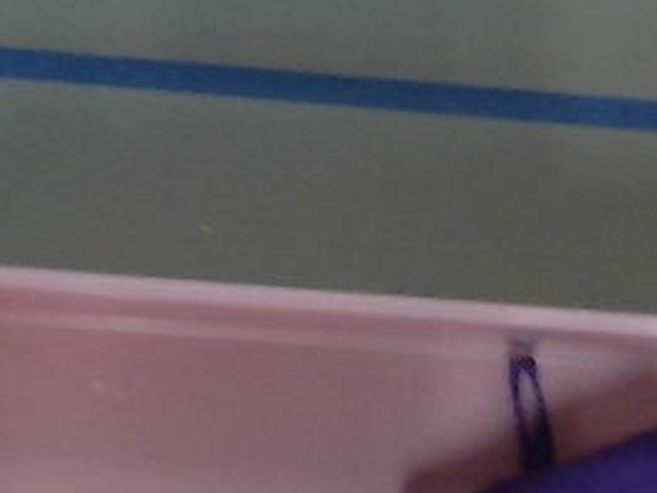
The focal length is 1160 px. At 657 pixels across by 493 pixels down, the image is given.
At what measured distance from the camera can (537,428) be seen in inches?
14.81

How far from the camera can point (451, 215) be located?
1.247 ft

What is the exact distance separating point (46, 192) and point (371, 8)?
4.76 inches

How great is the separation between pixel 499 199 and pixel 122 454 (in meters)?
0.143

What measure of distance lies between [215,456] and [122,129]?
0.105 meters

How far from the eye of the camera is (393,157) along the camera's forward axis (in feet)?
1.240

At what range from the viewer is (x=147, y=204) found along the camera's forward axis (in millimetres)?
364

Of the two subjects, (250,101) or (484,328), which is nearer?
(484,328)

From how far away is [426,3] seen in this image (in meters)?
0.383

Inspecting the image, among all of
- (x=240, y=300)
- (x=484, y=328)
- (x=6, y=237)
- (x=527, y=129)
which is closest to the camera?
(x=240, y=300)

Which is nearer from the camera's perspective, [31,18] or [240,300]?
[240,300]

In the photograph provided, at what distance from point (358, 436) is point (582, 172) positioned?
0.111 meters

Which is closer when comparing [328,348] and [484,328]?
[484,328]

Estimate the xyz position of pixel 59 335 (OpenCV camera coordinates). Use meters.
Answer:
(-0.082, 0.028, 0.352)

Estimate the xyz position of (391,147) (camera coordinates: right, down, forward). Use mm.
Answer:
(20, -32, 378)

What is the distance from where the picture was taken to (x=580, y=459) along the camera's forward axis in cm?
35.5

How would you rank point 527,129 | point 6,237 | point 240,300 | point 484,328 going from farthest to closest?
point 527,129, point 6,237, point 484,328, point 240,300

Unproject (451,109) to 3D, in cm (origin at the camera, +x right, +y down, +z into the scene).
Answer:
(3.9, -4.4, 38.2)

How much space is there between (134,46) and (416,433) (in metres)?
0.150

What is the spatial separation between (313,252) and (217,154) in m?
0.043

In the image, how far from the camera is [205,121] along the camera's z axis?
369mm

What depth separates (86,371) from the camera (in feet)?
1.158

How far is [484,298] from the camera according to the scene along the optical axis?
380mm
